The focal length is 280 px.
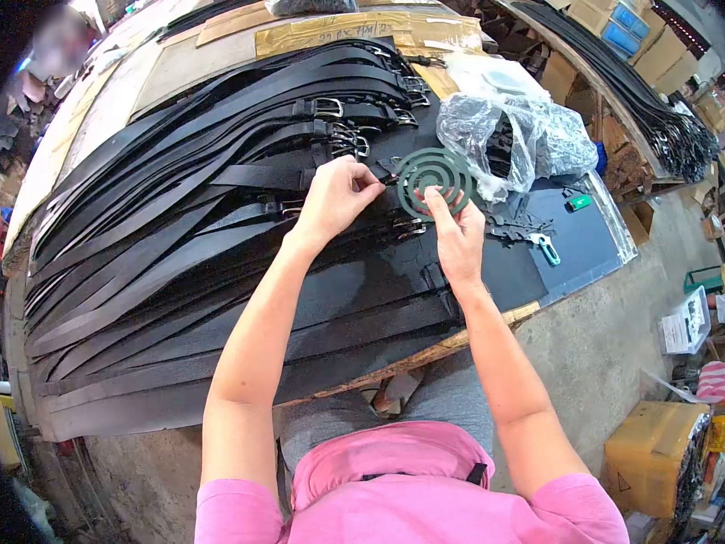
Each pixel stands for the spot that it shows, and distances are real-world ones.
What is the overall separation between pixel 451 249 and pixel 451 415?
297mm

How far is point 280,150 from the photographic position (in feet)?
1.277

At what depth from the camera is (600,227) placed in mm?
430

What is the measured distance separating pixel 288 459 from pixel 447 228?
440 millimetres

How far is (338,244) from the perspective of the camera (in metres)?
0.409

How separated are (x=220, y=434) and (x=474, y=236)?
33.7 centimetres

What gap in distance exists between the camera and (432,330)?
14.81 inches

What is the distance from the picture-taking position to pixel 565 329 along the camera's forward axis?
113.9cm

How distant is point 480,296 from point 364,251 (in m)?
0.180

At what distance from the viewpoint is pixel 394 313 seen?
0.380 metres

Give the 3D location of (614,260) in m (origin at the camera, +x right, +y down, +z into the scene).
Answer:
(0.533, -0.033, 0.413)

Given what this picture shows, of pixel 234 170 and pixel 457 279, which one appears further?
pixel 234 170

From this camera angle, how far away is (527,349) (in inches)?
43.33

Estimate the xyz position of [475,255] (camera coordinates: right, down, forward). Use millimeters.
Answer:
(123, -19, 286)

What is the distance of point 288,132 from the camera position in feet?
1.269

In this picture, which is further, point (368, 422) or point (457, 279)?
point (368, 422)

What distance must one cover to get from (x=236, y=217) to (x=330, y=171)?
0.666ft

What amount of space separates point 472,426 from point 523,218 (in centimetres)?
37.8

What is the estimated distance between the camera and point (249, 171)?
390 millimetres

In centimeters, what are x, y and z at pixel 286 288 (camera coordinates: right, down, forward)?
(-7.5, 1.6, 26.9)
